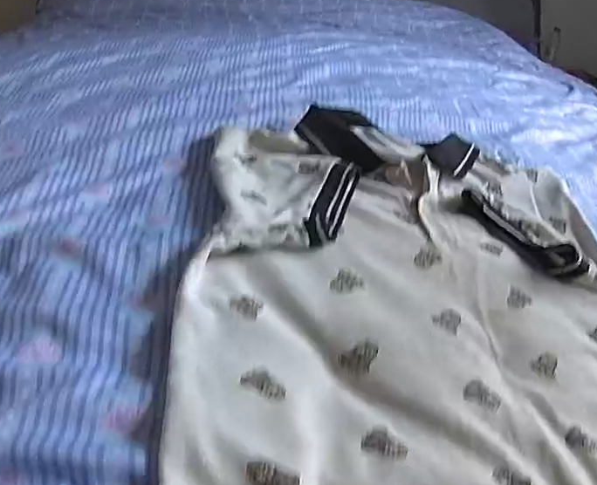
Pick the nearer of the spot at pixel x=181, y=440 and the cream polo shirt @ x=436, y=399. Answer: spot at pixel x=181, y=440
